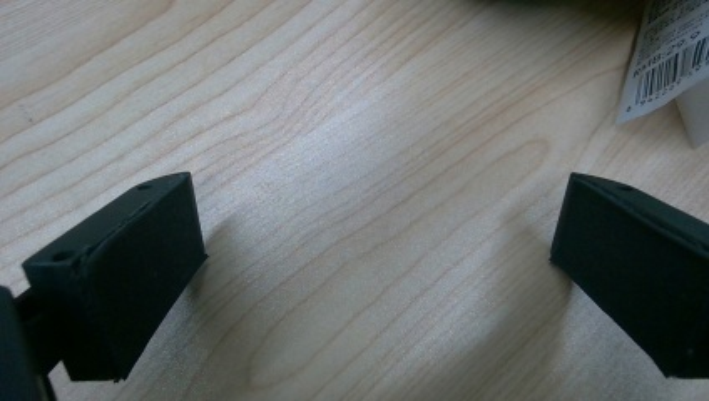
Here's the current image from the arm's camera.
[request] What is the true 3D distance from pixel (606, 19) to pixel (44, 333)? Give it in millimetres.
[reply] 176 millimetres.
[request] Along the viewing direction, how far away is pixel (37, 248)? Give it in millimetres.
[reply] 95 millimetres.
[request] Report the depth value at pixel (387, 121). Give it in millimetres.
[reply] 111 millimetres.
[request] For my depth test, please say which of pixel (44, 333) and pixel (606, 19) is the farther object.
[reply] Pixel (606, 19).
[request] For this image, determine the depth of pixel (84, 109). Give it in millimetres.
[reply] 110 millimetres.
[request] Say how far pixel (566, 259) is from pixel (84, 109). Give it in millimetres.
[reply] 142 millimetres.
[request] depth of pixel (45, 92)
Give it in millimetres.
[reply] 112 millimetres.
